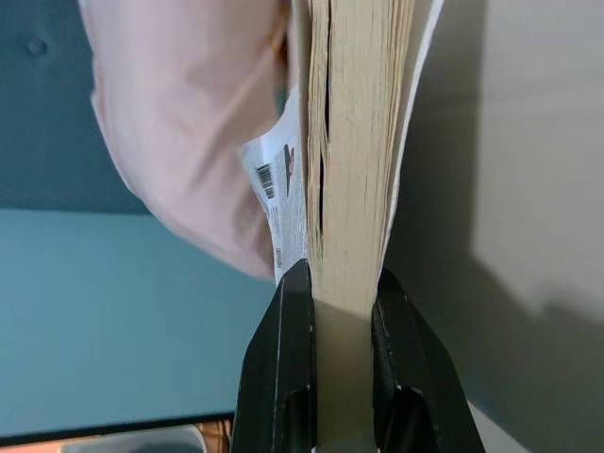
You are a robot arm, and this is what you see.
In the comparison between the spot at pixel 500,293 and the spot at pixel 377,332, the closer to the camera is the spot at pixel 377,332.
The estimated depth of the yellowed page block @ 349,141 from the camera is 3 inches.
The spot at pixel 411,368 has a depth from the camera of 3 inches.
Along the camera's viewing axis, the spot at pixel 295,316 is 3 inches out.
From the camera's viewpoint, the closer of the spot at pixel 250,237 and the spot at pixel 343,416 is the spot at pixel 343,416.
